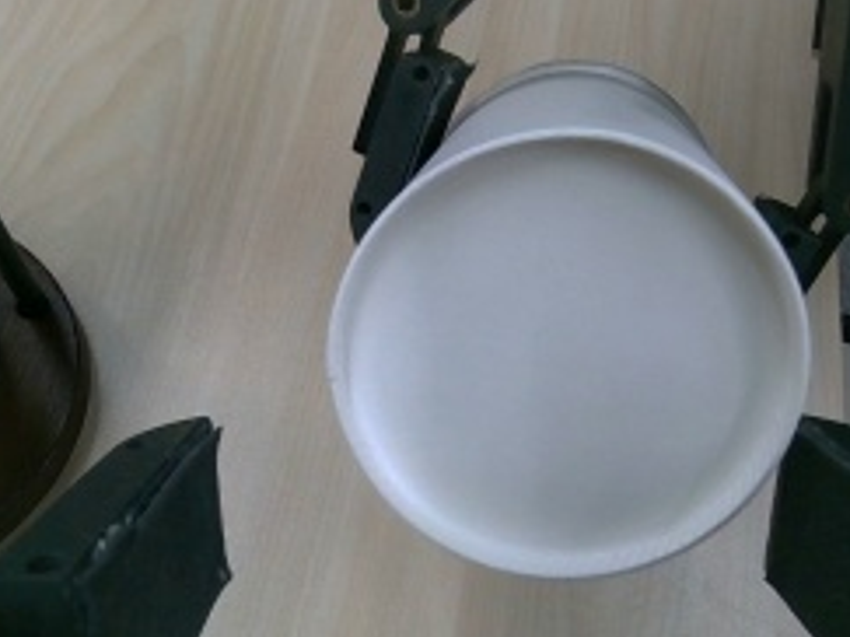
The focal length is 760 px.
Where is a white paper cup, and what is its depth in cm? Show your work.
Position in the image: (568, 351)
Edge pixels: (432, 161), (699, 538)
Size in pixels = √((699 - 432)² + (538 - 161)²) = 462 px
Physical size ≈ 5.5 cm
Depth = focal length × physical size / size in pixels = 760 × 5.5 / 462 = 9.0 cm
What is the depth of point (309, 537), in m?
0.199
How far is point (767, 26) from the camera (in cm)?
31.0
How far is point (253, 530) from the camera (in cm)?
19.8
